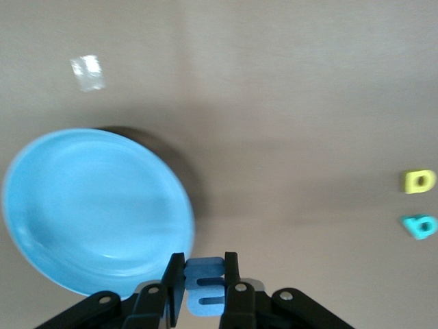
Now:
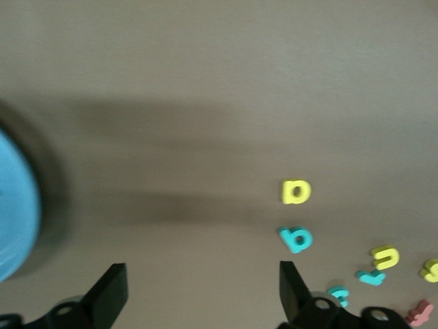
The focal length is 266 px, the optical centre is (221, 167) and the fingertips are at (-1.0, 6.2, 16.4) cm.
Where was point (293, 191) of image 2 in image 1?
[416, 181]
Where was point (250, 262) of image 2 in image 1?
[373, 251]
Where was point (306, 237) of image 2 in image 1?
[432, 223]
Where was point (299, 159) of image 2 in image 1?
[420, 150]
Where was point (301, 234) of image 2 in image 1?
[426, 221]
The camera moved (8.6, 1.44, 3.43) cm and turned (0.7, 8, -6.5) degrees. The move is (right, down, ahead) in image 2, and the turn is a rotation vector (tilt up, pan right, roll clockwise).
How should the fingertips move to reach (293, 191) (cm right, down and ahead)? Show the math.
Match in image 1: (416, 181)
Lens distortion: small
Corrected for the turn = (416, 181) rotated by (-0.7, -8, 6.5) degrees = (361, 201)
Disparity in x = 361 - 293 = 68 px
Pixels from centre = 361 - 221 = 140 px
Depth = (focal length * move right - pixels from centre * move ahead) / disparity = (266 * 8.6 - 140 * 3.43) / 68 = (2287.6 - 480.2) / 68 = 1807.4 / 68 = 26.6 cm
Right of the camera = (x - centre x) * depth / focal length = (293 - 221) * 26.6 / 266 = 7.2 cm
Down from the camera = (y - centre y) * depth / focal length = (191 - 167) * 26.6 / 266 = 2.4 cm
Offset = (right, down, depth) - fingertips = (7.2, 2.4, 26.6) - (-1.0, 6.2, 16.4) = (8.2, -3.8, 10.2) cm
Would closing now pinch that exact spot? no
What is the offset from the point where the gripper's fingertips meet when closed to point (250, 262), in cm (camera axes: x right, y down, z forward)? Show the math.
Match in image 1: (373, 251)
Lens distortion: small
Corrected for the turn = (373, 251) rotated by (-0.7, -8, 6.5) degrees = (318, 263)
Disparity in x = 318 - 250 = 68 px
Pixels from centre = 318 - 221 = 97 px
Depth = (focal length * move right - pixels from centre * move ahead) / disparity = (266 * 8.6 - 97 * 3.43) / 68 = (2287.6 - 332.71) / 68 = 1954.89 / 68 = 28.7 cm
Right of the camera = (x - centre x) * depth / focal length = (250 - 221) * 28.7 / 266 = 3.1 cm
Down from the camera = (y - centre y) * depth / focal length = (262 - 167) * 28.7 / 266 = 10.2 cm
Offset = (right, down, depth) - fingertips = (3.1, 10.2, 28.7) - (-1.0, 6.2, 16.4) = (4.1, 4.0, 12.3) cm
Would closing now pinch that exact spot? no
